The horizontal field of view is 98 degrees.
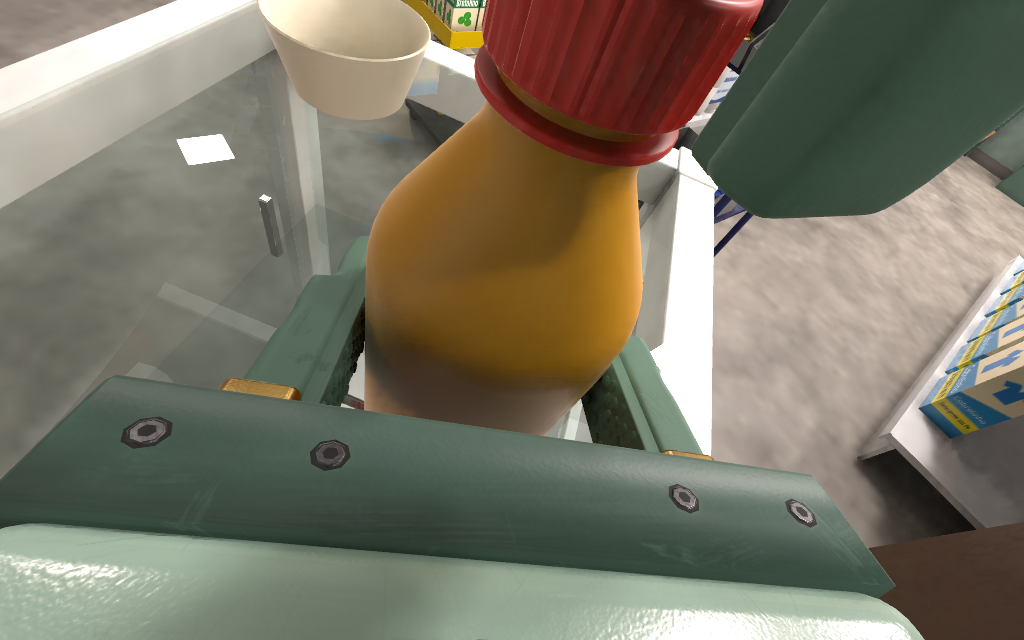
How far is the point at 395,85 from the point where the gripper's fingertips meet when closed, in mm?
227

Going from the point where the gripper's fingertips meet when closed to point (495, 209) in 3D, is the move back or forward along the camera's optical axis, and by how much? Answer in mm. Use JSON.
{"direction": "back", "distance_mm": 81}

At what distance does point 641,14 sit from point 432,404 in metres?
0.078

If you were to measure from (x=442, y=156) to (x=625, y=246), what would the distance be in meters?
0.037

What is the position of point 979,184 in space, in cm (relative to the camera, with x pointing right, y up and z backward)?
(348.3, 101.0, -330.8)

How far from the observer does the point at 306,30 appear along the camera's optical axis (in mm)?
330

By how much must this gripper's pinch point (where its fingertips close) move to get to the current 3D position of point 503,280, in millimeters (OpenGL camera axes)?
(9, -5, 78)

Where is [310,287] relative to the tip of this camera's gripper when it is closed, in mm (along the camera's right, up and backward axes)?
(-38, -3, 45)

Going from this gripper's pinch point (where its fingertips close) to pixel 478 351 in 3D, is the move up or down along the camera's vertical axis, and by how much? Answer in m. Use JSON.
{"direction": "down", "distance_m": 0.017}

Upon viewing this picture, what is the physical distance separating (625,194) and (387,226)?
4.5cm

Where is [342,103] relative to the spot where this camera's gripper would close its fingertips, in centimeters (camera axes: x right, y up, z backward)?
(-10.6, 13.7, -15.3)

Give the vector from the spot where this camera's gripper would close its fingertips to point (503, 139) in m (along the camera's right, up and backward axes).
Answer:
(0.009, 0.016, 0.085)

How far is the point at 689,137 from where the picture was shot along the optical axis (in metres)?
1.299

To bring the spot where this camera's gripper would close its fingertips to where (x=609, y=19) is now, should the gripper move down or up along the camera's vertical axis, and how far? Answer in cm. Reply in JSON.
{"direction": "up", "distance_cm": 2.1}

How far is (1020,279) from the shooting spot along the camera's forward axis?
2069 mm

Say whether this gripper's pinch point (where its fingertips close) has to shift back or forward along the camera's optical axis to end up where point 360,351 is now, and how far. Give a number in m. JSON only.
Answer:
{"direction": "back", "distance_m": 0.035}

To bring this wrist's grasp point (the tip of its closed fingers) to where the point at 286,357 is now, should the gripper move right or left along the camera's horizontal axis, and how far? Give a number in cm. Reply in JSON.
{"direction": "left", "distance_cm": 3.3}

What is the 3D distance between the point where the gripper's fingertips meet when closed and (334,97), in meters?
0.231

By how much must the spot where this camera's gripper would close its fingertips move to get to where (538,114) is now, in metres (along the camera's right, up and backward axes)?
(0.014, 0.017, 0.091)

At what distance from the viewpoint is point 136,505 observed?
0.046 meters
